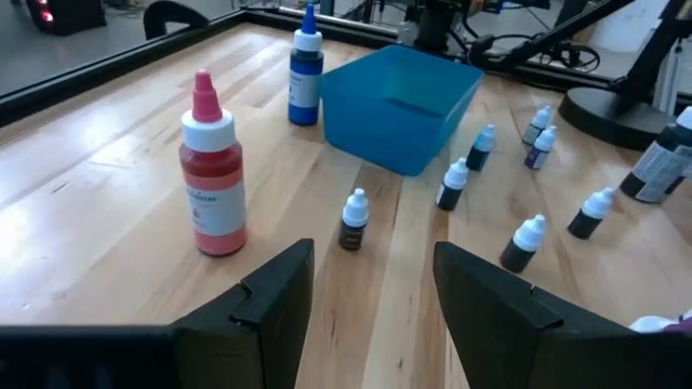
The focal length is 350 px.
<question>If someone viewed this photo upside down, would the blue-tipped bottle seen at column 306, row 54 look lower than the red-capped small plastic bottle seen at column 210, row 147 to them?</question>
<answer>Yes.</answer>
<question>Suppose the picture is rotated 270 degrees counterclockwise. Is the red cap seen at column 205, row 98 then in the bottom or top half?</question>
<answer>Top.</answer>
<question>With pixel x growing to the right, is the red cap seen at column 205, row 98's x-coordinate larger or smaller than the gripper's in the camera image?</question>
<answer>Smaller.</answer>
<question>Would shifting the gripper slightly leftward, as seen by the camera, bring it nearer to the red-capped small plastic bottle seen at column 210, row 147?</question>
<answer>Yes.</answer>
